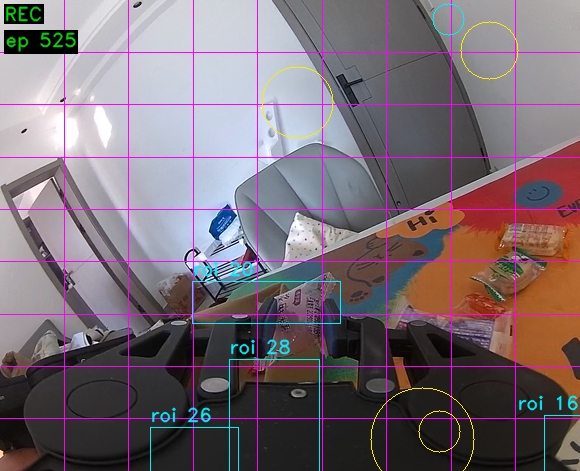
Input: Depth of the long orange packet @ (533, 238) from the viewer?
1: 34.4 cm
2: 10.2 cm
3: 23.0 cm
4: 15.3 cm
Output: 3: 23.0 cm
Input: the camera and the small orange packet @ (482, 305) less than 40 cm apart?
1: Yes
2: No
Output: 1: Yes
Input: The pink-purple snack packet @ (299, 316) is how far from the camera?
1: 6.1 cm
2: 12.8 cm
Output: 2: 12.8 cm
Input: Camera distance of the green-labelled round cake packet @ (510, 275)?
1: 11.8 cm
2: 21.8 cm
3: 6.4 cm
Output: 2: 21.8 cm
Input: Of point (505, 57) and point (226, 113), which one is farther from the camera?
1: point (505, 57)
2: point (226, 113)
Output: 2: point (226, 113)
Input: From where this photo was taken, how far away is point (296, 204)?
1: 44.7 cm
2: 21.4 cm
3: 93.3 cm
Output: 3: 93.3 cm
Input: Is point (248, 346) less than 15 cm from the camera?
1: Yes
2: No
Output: 1: Yes
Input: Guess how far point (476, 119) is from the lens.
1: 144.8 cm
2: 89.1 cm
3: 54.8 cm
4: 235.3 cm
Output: 1: 144.8 cm
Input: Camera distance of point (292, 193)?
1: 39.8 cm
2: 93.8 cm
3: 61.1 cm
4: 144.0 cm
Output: 2: 93.8 cm
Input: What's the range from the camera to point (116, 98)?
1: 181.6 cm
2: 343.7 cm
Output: 1: 181.6 cm
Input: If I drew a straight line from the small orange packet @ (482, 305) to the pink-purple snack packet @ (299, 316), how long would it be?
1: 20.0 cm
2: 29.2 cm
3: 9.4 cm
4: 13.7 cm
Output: 1: 20.0 cm
